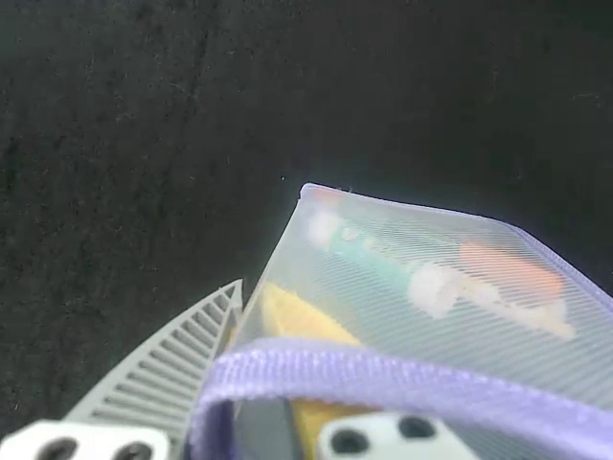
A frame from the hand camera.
The 3D distance between the spot at pixel (250, 67) and the spot at pixel (590, 105) comes to 192 millimeters.
The segment joining the spot at pixel (301, 171) and the spot at pixel (484, 97) has a length of 109 millimeters.
The estimated depth of the spot at pixel (301, 171) from the camera is 240 millimeters.
The distance from the camera to the spot at pixel (354, 37) comes out to 234 millimeters.
Looking at the spot at pixel (484, 97) and the spot at pixel (420, 259), the camera sits closer to the spot at pixel (420, 259).
